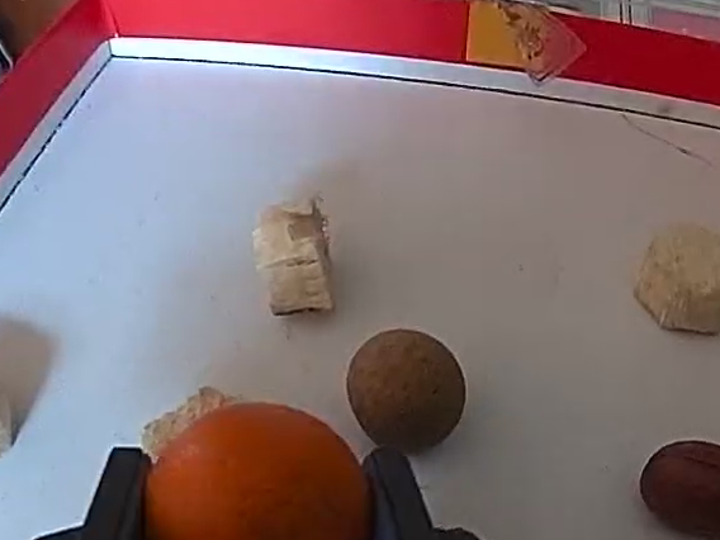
Is the lone longan at [403, 391] narrow enough to fit between fingers that open to 6 centimeters? Yes or no?
yes

To get the white tray at [514, 151] over to the lone longan at [403, 391], would it have to go right or left in the image?
left

If the gripper picked up the lone longan at [403, 391], would it bring it closer to the camera or farther from the camera to place it at the white tray at [514, 151]?
farther

